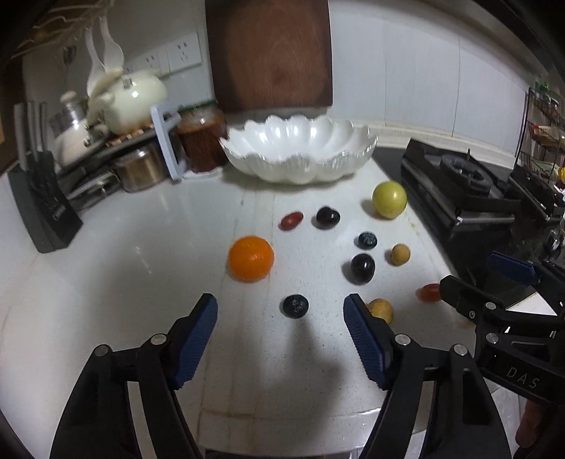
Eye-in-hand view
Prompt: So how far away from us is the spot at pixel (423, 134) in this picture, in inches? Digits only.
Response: 18.0

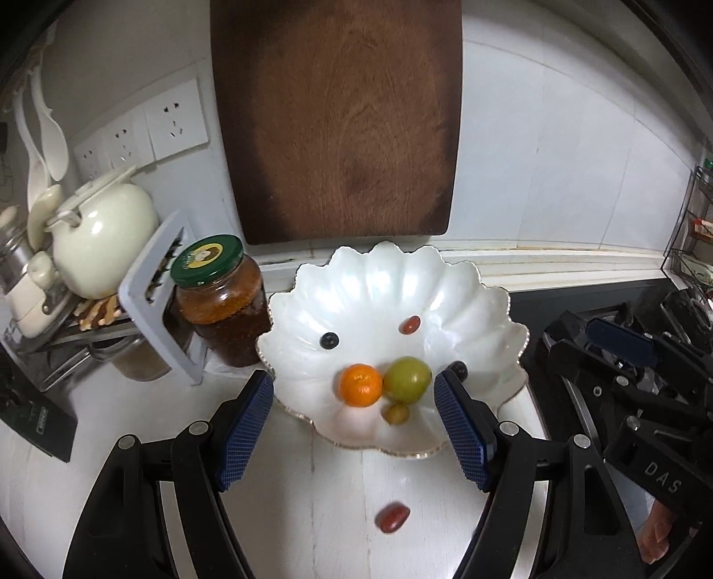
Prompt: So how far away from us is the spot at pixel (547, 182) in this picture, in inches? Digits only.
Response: 12.4

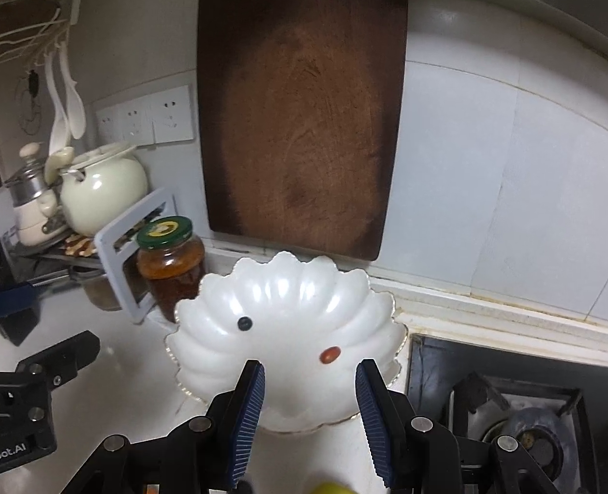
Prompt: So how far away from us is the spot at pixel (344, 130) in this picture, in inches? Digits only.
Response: 12.9

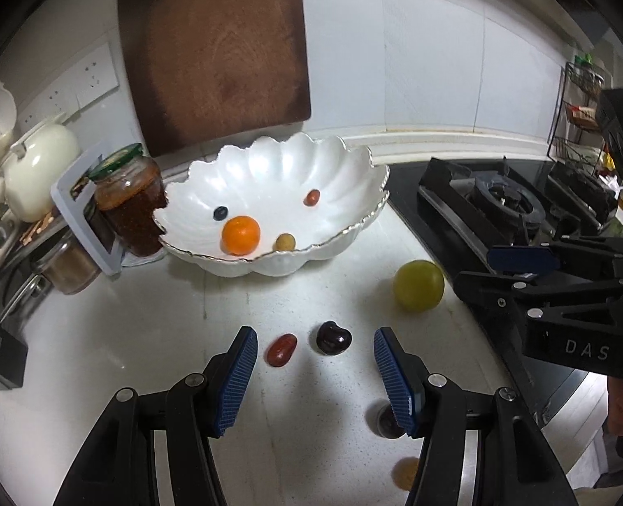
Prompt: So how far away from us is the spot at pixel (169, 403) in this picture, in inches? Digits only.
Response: 2.4

